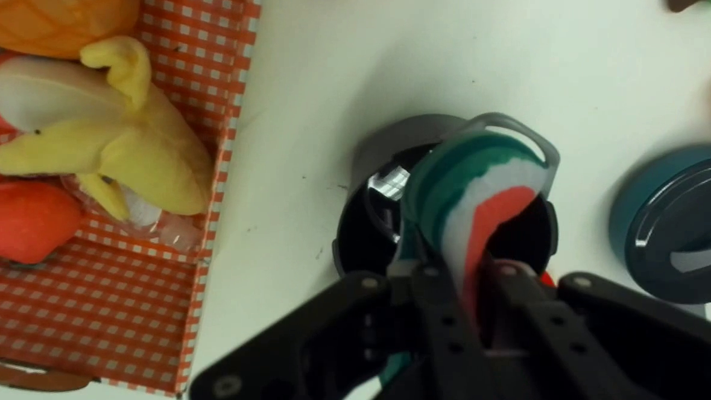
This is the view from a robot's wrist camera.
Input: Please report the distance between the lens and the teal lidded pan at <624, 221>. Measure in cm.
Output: Close to 29 centimetres.
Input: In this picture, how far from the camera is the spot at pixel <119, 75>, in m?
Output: The spot at pixel <119, 75> sits about 0.22 metres away.
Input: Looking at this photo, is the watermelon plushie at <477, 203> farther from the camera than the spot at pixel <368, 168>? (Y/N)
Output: N
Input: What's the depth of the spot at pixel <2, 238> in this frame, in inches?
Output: Depth: 11 inches.
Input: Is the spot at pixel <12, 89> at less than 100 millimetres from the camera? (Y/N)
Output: N
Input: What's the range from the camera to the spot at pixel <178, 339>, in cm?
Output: Approximately 28 centimetres.
